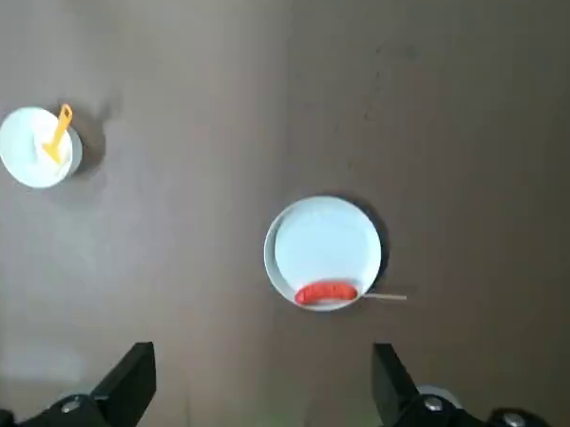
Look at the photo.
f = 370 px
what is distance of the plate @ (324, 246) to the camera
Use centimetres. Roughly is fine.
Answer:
59cm.
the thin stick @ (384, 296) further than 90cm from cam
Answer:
No.
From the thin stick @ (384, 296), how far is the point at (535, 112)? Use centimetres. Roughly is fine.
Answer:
36cm.
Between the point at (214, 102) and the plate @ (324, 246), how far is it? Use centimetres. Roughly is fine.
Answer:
29cm.
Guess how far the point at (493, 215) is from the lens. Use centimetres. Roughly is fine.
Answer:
57cm.
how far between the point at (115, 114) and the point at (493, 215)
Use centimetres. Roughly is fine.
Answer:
62cm.
